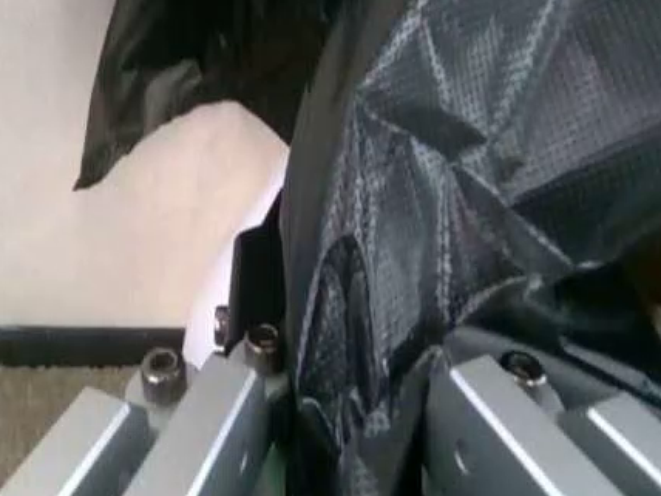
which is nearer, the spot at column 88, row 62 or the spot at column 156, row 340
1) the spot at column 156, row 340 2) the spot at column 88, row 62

2) the spot at column 88, row 62

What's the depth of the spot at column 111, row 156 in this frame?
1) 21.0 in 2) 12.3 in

2) 12.3 in

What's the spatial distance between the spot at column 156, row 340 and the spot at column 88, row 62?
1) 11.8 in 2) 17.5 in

1) 11.8 in

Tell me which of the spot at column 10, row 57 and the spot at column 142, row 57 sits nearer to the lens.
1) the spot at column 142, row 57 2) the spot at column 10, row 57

1) the spot at column 142, row 57

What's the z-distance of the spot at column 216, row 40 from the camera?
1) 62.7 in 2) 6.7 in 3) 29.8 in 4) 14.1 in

4) 14.1 in

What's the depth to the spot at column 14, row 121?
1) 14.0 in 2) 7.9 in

1) 14.0 in

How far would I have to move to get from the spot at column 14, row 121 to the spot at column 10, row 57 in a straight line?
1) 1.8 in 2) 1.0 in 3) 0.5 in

1) 1.8 in

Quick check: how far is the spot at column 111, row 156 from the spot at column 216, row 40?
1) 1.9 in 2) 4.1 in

2) 4.1 in

